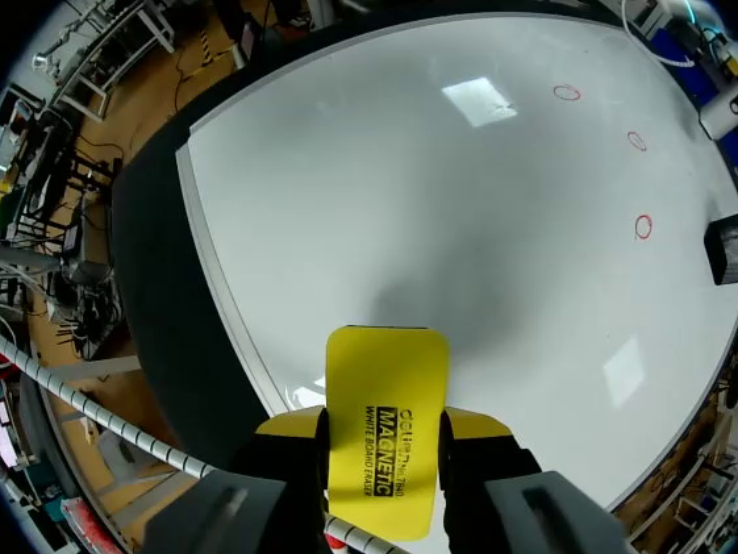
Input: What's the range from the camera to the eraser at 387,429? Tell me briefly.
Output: About 9.1 centimeters.
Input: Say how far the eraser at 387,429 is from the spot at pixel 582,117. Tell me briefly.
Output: 31.2 centimeters or so.
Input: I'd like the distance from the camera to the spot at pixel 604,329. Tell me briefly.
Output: 15.8 centimeters.
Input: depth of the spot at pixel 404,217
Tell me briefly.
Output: That's 18.5 centimeters.
